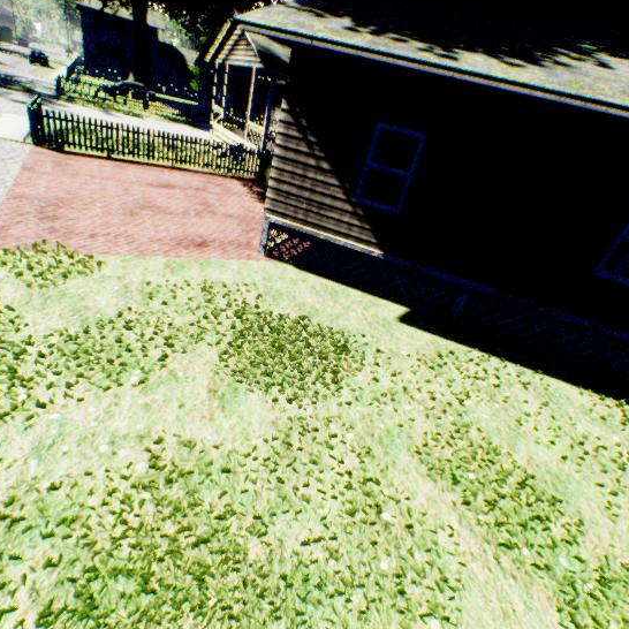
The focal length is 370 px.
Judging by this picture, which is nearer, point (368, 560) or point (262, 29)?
point (368, 560)

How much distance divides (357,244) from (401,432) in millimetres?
4867

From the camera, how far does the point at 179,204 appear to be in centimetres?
1178

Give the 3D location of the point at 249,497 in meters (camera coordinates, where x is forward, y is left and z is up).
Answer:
(3.74, 0.69, -1.92)

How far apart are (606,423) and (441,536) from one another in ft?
15.6

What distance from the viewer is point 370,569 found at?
3.42 m

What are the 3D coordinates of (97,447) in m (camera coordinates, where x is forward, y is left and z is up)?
(3.77, 2.33, -1.43)

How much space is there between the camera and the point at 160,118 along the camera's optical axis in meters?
30.6

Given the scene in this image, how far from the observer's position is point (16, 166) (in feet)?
36.7

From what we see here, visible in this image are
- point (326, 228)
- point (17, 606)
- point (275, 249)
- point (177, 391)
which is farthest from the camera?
point (275, 249)

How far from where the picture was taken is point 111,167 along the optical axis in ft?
44.9

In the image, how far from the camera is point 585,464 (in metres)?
5.58

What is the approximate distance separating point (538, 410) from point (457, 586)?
4.09m

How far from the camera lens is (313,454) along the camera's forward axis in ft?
14.5

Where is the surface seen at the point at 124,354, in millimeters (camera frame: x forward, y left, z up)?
(5131, 2721, -577)

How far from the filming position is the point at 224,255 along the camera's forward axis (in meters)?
9.10

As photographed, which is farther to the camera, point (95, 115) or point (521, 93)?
point (95, 115)

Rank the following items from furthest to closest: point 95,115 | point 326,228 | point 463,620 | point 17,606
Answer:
point 95,115 → point 326,228 → point 463,620 → point 17,606

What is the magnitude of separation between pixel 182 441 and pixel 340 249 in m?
6.19

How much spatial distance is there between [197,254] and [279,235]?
207 cm

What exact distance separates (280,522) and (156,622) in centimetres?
132

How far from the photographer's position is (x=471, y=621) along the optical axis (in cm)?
325

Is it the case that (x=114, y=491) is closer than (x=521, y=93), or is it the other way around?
(x=114, y=491)
